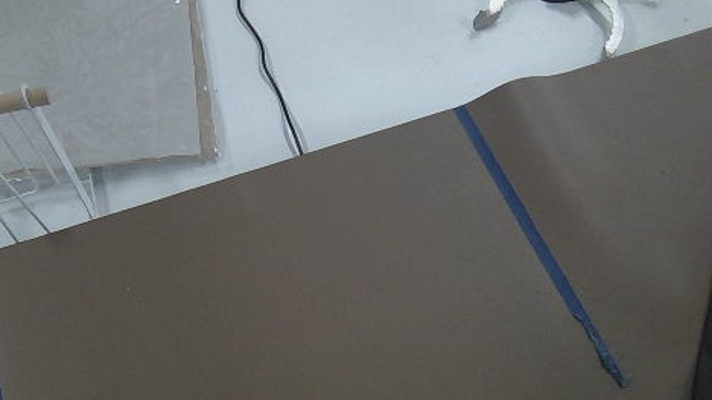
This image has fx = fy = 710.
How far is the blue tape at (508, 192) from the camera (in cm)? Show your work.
Physical span ≈ 25.2 cm
Edges: (459, 109), (623, 386)
Span in pixels = √((623 - 459)² + (386 - 109)²) = 322 px
Distance from the camera = focal length × physical span / span in pixels = 710 × 25.2 / 322 = 55.6 cm
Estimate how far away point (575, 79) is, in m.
0.59
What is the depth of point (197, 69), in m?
0.73
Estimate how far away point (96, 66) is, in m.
0.74
